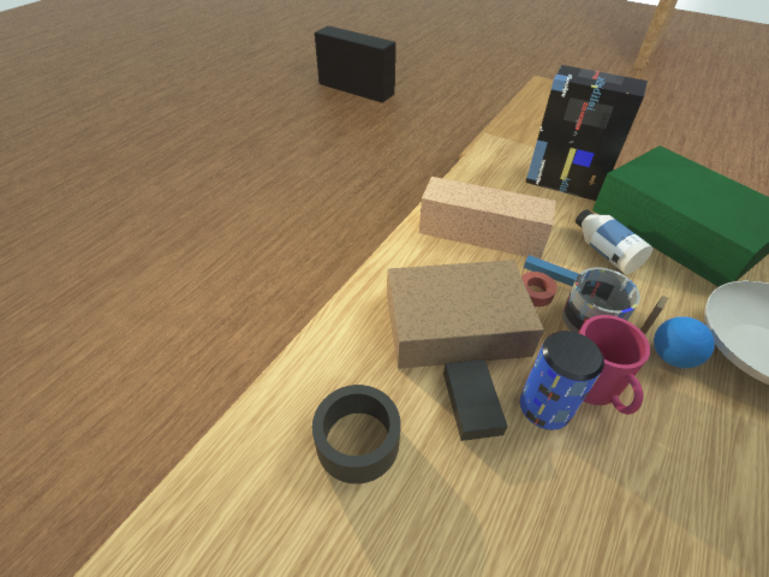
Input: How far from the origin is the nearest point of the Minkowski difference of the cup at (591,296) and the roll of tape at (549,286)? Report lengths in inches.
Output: 0.8 inches.
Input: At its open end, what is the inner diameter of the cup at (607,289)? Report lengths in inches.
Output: 3.1 inches.
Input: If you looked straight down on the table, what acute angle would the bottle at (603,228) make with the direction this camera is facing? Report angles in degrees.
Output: 29 degrees.
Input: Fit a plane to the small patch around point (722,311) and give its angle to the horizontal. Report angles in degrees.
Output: 32 degrees.
